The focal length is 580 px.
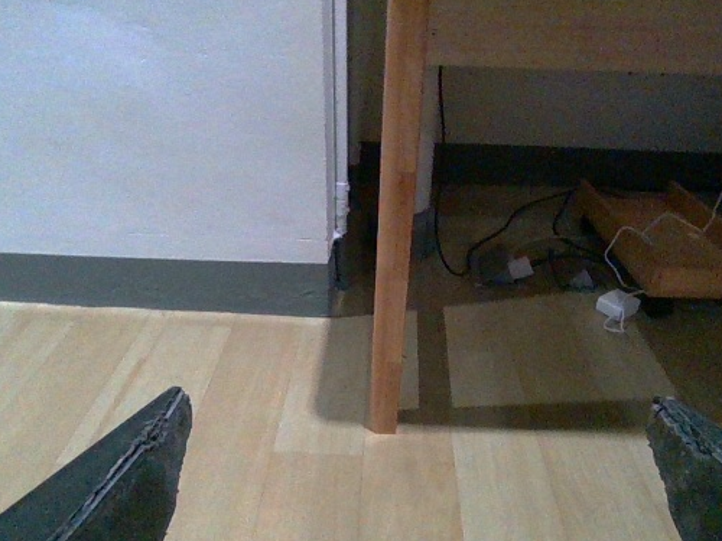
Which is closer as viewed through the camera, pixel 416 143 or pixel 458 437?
pixel 416 143

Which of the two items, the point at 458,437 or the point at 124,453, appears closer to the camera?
the point at 124,453

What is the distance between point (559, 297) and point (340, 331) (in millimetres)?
447

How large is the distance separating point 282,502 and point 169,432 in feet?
2.226

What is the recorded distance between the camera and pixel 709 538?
0.083 m

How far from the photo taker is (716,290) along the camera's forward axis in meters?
1.050

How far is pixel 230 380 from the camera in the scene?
2.978ft

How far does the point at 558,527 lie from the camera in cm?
67.6

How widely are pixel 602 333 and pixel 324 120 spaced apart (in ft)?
2.023

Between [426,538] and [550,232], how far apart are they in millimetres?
885

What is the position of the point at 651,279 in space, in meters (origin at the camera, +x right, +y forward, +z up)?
(0.542, 1.063, -0.016)

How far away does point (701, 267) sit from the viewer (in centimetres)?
105.0

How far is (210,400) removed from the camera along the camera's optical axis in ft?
2.847

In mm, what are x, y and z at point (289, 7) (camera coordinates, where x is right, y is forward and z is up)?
(-102, 840, 377)

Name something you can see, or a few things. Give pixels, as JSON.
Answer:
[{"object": "white wall", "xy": [124, 98]}]

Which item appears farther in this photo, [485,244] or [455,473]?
[485,244]

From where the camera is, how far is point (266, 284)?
3.425ft

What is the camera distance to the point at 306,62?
875 mm
